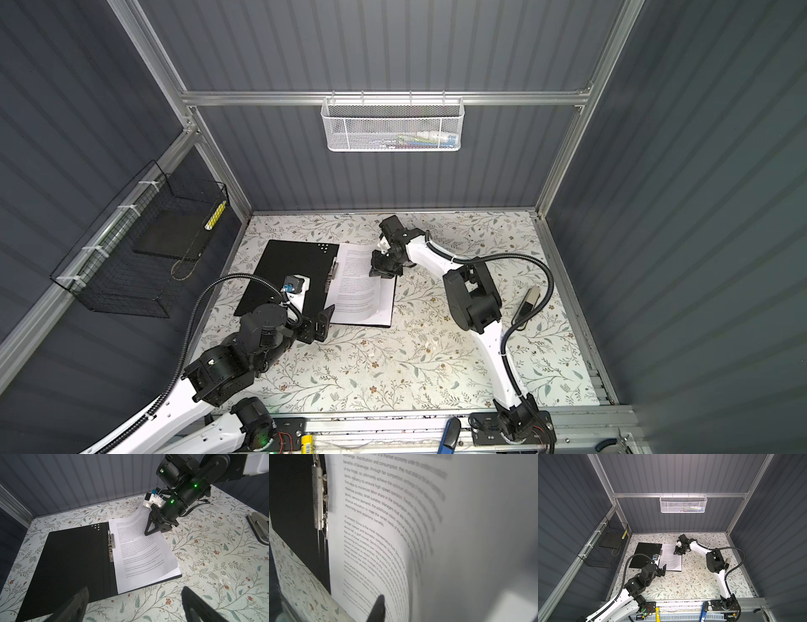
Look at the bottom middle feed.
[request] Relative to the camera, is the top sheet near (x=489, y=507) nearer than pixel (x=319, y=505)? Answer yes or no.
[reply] yes
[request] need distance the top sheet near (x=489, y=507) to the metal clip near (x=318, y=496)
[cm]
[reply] roughly 16.3 cm
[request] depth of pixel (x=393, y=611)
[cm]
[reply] roughly 17.3 cm
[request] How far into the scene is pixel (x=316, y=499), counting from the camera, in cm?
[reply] roughly 15.5 cm
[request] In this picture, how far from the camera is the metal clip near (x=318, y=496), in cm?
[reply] roughly 15.3 cm
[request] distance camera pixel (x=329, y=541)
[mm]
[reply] roughly 204 mm
